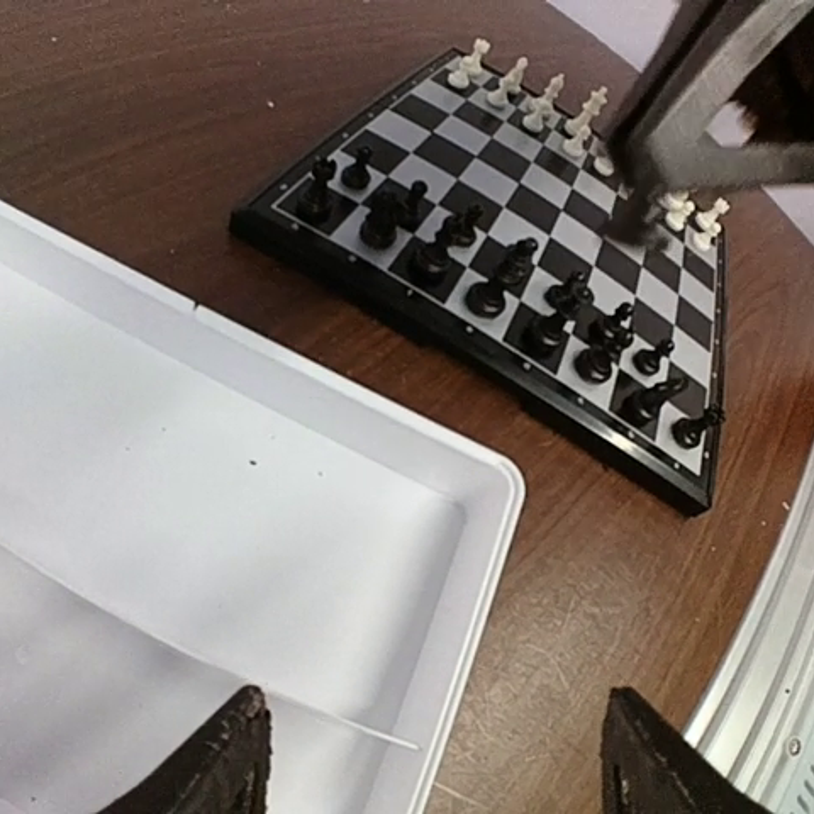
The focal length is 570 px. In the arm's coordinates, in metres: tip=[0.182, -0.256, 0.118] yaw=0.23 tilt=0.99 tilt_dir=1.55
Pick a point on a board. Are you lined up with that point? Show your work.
Board: at (434, 134)
Where the gripper would land if lowered straight down: (330, 716)
Offset right in the picture ≈ 0.027 m
Offset up in the picture ≈ 0.316 m
Picture right, in the arm's axes = (cos(yaw), sin(yaw)) = (cos(0.23), sin(0.23)) = (0.974, 0.228)
Picture up, in the arm's axes = (-sin(yaw), cos(yaw)) = (-0.228, 0.974)
Move = offset right × picture right + offset up × picture up = 0.027 × (0.974, 0.228) + 0.316 × (-0.228, 0.974) = (-0.046, 0.314) m
Goal = tip + move = (0.182, -0.256) + (-0.046, 0.314) = (0.136, 0.058) m
Length of the move = √((-0.046)² + 0.314²) = 0.317 m
Lined up (within 0.02 m)? 0.317 ≥ 0.02, so no
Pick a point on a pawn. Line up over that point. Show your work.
Pawn: at (355, 177)
Where the gripper would land if lowered straight down: (330, 716)
Offset right in the picture ≈ -0.017 m, after correcting for the viewing angle (in raw pixels, the point is right of the landing spot)
Offset up in the picture ≈ 0.244 m
Picture right, in the arm's axes = (cos(yaw), sin(yaw)) = (cos(0.23), sin(0.23)) = (0.974, 0.228)
Picture up, in the arm's axes = (-sin(yaw), cos(yaw)) = (-0.228, 0.974)
Move = offset right × picture right + offset up × picture up = -0.017 × (0.974, 0.228) + 0.244 × (-0.228, 0.974) = (-0.072, 0.234) m
Goal = tip + move = (0.182, -0.256) + (-0.072, 0.234) = (0.110, -0.022) m
Length of the move = √((-0.072)² + 0.234²) = 0.245 m
Lined up already (within 0.02 m)? 0.245 ≥ 0.02, so no
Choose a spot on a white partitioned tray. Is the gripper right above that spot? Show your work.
White partitioned tray: at (143, 512)
Where the gripper would land if lowered straight down: (330, 716)
Offset right in the picture ≈ -0.075 m
Offset up in the picture ≈ 0.063 m
Picture right, in the arm's axes = (cos(yaw), sin(yaw)) = (cos(0.23), sin(0.23)) = (0.974, 0.228)
Picture up, in the arm's axes = (-sin(yaw), cos(yaw)) = (-0.228, 0.974)
Move = offset right × picture right + offset up × picture up = -0.075 × (0.974, 0.228) + 0.063 × (-0.228, 0.974) = (-0.087, 0.044) m
Goal = tip + move = (0.182, -0.256) + (-0.087, 0.044) = (0.095, -0.212) m
Length of the move = √((-0.087)² + 0.044²) = 0.097 m
Lined up (within 0.02 m)? 0.097 ≥ 0.02, so no
